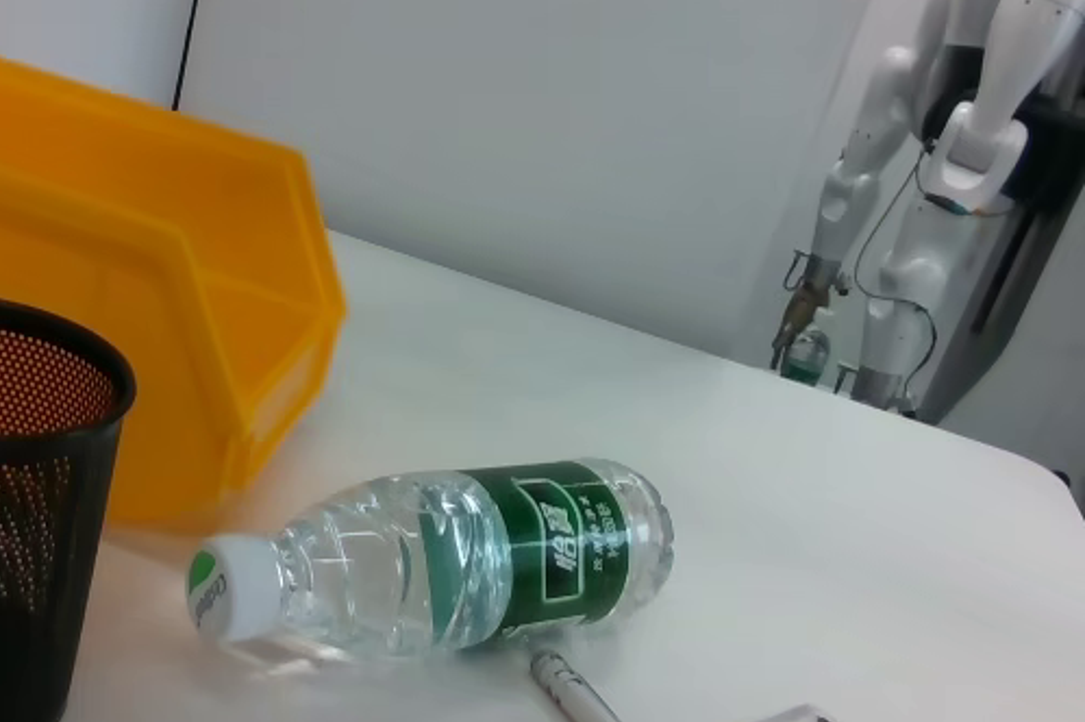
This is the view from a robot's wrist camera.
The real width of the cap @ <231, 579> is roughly 1.1 inches.
